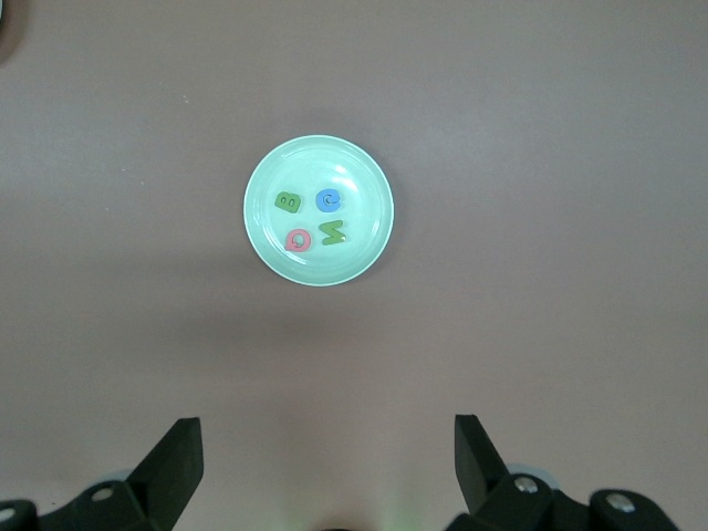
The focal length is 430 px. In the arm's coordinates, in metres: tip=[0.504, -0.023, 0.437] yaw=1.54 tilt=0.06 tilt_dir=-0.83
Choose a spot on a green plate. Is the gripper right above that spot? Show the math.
Green plate: pixel (318, 204)
Spot straight below the gripper: (359, 260)
Gap right in the image ~ -0.055 m
Gap up in the image ~ 0.076 m
Image right, in the arm's axes = (cos(yaw), sin(yaw)) = (cos(1.54), sin(1.54)) = (0.031, 1.000)
Image up, in the arm's axes = (-sin(yaw), cos(yaw)) = (-1.000, 0.031)
Move = gap right * image right + gap up * image up = -0.055 * (0.031, 1.000) + 0.076 * (-1.000, 0.031) = (-0.078, -0.053) m
Target = tip + move = (0.504, -0.023) + (-0.078, -0.053) = (0.426, -0.076) m
Distance to move = sqrt((-0.078)**2 + (-0.053)**2) = 0.094 m
Lined up (within 0.02 m)? 0.094 >= 0.02, so no
